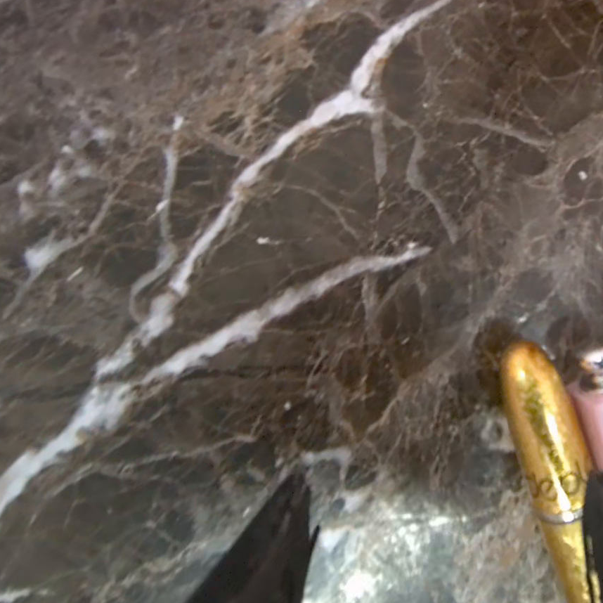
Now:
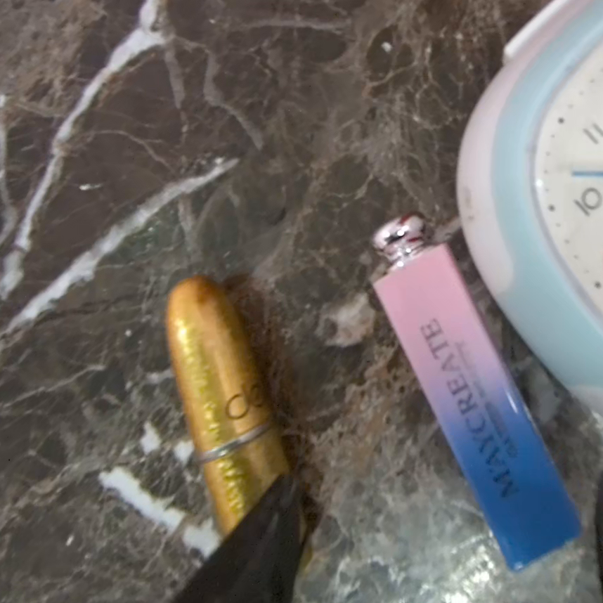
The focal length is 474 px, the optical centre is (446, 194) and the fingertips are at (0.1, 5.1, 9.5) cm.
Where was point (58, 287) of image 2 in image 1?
[214, 343]
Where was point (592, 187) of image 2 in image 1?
out of view
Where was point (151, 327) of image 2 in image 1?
[314, 404]
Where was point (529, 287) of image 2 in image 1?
out of view
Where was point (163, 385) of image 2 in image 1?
[318, 467]
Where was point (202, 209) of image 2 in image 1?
[386, 290]
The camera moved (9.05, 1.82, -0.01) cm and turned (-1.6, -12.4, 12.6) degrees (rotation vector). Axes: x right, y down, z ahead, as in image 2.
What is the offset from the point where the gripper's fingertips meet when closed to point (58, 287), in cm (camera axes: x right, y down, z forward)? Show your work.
Match in image 1: (214, 343)
Lens distortion: small
Corrected for the turn = (214, 343) rotated by (1.6, 12.4, -12.6) degrees = (364, 352)
Shift in x = 364 - 58 = 306 px
Pixels from centre = 364 - 446 = -82 px
Depth = (focal length * move right - pixels from centre * move ahead) / shift = (474 * 9.05 - (-82) * (-0.01)) / 306 = (4289.7 - 0.82) / 306 = 4288.88 / 306 = 14.0 cm
Right of the camera ~ -11.5 cm
Down from the camera ~ 2.6 cm
Offset = (right, down, depth) - fingertips = (-11.5, 2.6, 14.0) - (0.1, 5.1, 9.5) = (-11.6, -2.5, 4.5) cm
Between the fingers? no
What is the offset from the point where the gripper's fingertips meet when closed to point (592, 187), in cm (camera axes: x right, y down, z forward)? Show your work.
Match in image 1: out of view, so can't triangulate
Depth by eye ~ 10.3 cm
Right of the camera = (x - centre x) * depth / focal length = (592 - 446) * 10.3 / 474 = 3.2 cm
Down from the camera = (y - centre y) * depth / focal length = (187 - 194) * 10.3 / 474 = -0.2 cm
Offset = (right, down, depth) - fingertips = (3.2, -0.2, 10.3) - (0.1, 5.1, 9.5) = (3.1, -5.3, 0.8) cm
Between the fingers? no
